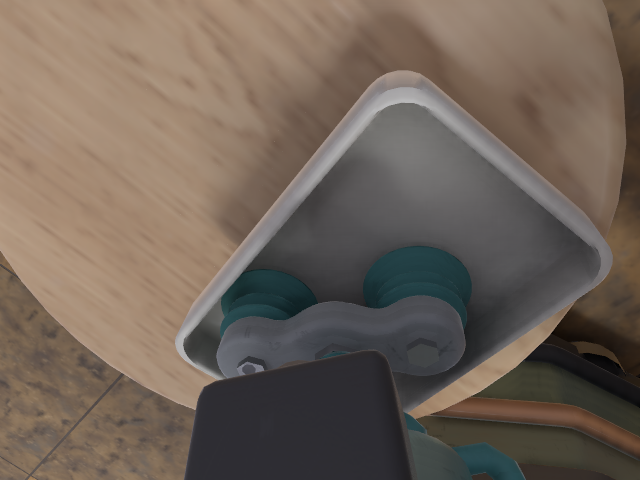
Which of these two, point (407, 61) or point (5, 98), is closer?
point (407, 61)

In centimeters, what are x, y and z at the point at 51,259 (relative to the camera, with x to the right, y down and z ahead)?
(-12.8, 0.9, 22.9)

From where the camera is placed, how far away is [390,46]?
0.158 m

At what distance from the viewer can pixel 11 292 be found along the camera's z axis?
676 millimetres

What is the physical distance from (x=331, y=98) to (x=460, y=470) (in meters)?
0.125

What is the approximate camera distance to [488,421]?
0.397 metres

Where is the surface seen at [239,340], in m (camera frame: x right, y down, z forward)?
(-0.022, 0.028, 0.133)

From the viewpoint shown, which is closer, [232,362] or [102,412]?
[232,362]

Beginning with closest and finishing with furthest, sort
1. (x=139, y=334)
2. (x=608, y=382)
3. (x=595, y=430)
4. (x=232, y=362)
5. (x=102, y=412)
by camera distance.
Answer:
(x=232, y=362), (x=139, y=334), (x=595, y=430), (x=608, y=382), (x=102, y=412)

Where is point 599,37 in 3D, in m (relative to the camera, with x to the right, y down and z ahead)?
(0.084, -0.061, 0.145)

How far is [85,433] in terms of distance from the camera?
2.648ft

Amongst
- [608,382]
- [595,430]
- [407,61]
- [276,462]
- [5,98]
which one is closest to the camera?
[276,462]

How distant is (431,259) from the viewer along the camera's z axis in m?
0.138

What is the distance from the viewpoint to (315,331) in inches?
5.03

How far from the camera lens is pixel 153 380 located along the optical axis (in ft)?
0.840

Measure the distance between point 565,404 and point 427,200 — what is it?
34.1 centimetres

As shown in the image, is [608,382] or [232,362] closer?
[232,362]

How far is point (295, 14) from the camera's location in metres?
0.159

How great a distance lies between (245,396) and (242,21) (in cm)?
13.3

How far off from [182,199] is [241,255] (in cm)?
8.4

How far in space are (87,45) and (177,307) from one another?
4.67 inches

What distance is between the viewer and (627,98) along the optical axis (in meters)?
0.418

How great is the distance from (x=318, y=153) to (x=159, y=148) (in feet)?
0.321
